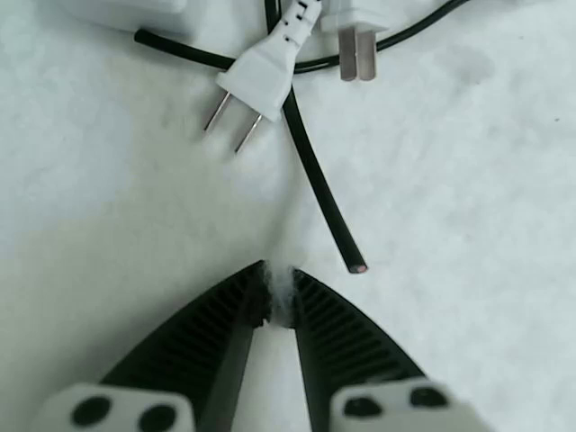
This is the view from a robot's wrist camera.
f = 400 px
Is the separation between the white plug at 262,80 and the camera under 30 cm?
yes
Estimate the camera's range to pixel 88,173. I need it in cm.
Depth: 13.6 cm.
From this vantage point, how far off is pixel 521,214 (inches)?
Estimated at 5.4 in.
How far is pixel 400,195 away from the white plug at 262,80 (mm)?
I get 59 mm.
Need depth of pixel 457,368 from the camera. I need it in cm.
The depth is 13.2 cm.
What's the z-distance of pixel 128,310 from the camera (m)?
Around 0.132 m.
